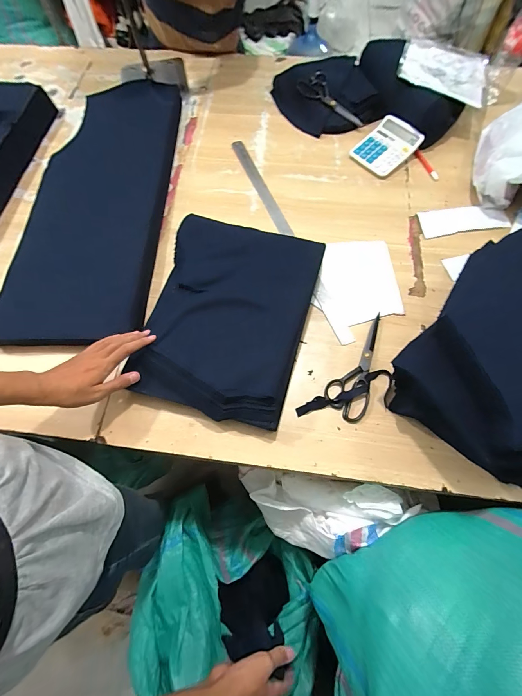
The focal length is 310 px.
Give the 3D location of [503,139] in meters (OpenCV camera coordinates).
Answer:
(0.583, -0.501, 0.743)

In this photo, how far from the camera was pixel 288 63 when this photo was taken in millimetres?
1008

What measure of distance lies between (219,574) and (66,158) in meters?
1.137

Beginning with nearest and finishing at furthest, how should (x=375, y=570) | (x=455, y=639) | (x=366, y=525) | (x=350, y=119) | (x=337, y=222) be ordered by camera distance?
(x=455, y=639)
(x=375, y=570)
(x=366, y=525)
(x=337, y=222)
(x=350, y=119)

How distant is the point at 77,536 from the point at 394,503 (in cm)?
49.8

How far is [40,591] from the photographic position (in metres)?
0.319

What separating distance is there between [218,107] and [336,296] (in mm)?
697

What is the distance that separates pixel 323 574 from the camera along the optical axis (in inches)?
23.85

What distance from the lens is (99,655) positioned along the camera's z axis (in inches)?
32.10

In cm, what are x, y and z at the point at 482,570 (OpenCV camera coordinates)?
(29.8, 30.0, 41.5)

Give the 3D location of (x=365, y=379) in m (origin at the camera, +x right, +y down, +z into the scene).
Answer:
(0.195, 0.060, 0.575)

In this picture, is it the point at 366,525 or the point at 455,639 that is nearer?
the point at 455,639

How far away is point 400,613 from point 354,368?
14.47 inches

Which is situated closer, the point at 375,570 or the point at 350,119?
the point at 375,570

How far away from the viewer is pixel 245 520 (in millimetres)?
879

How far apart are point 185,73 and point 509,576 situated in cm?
140.1

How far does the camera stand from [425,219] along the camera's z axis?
2.422ft

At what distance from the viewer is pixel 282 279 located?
598mm

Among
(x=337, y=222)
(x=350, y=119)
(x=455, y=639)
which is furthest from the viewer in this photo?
(x=350, y=119)

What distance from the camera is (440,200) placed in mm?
760

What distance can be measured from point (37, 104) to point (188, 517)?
113.5 centimetres

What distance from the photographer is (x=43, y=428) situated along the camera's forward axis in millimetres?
552

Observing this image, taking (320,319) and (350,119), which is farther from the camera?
(350,119)
